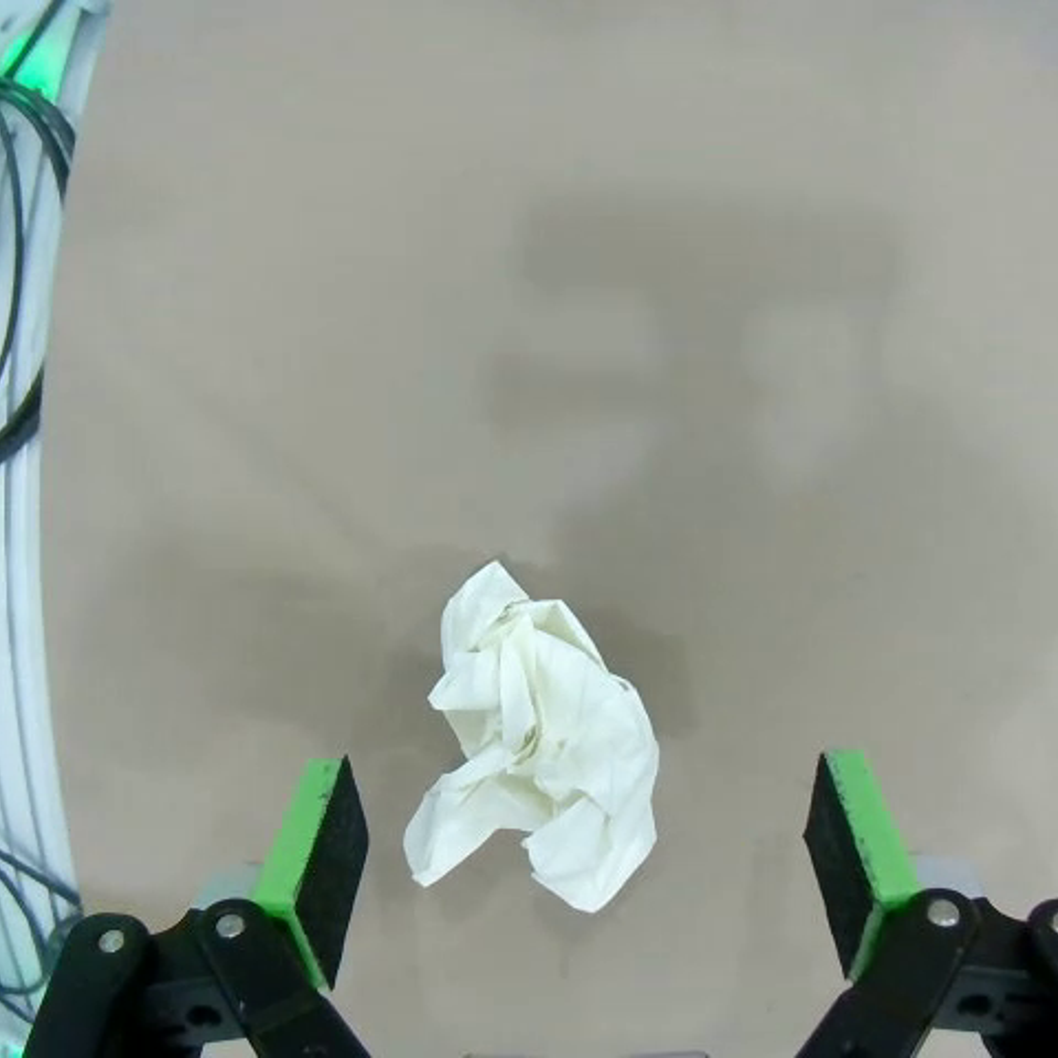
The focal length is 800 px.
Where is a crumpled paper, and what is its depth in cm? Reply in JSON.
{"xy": [538, 750], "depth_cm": 14.3}
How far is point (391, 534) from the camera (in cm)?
17.3
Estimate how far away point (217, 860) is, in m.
0.194
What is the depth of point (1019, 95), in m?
0.145
